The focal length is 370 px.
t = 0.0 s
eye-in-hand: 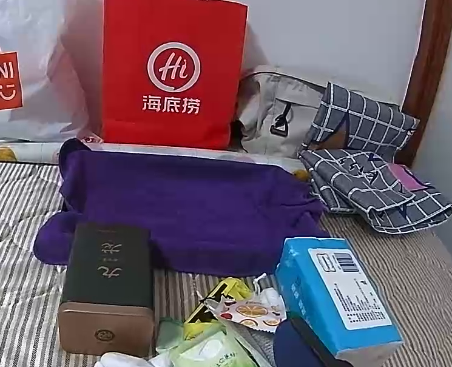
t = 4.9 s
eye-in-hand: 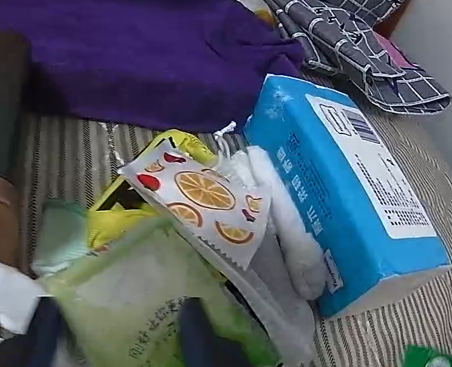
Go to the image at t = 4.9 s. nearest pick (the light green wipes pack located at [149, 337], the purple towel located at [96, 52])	the light green wipes pack
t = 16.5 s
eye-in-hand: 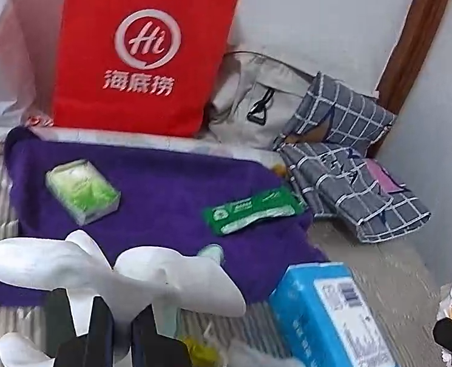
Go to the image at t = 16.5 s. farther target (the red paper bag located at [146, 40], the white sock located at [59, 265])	the red paper bag
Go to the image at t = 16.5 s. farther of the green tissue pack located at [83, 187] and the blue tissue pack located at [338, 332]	the green tissue pack
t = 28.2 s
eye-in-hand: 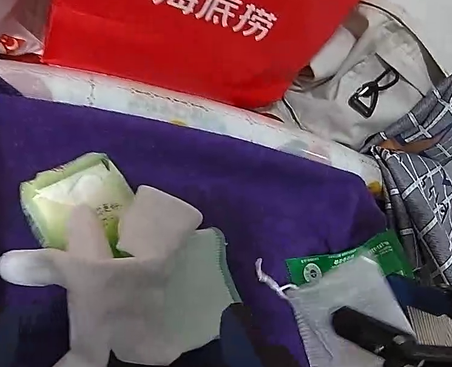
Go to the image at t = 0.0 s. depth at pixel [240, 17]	56.5 centimetres
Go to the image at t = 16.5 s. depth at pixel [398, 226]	58.9 centimetres
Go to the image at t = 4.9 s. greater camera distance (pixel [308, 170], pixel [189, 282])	pixel [308, 170]
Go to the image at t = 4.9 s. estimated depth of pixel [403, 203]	21.6 centimetres
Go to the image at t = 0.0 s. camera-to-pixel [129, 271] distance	31.6 centimetres
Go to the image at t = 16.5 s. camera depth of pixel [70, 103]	47.7 centimetres
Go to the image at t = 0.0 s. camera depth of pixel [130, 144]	63.2 centimetres
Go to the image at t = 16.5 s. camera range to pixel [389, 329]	44.5 centimetres
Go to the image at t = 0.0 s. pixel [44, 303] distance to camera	32.9 centimetres
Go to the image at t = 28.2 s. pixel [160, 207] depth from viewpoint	15.9 centimetres
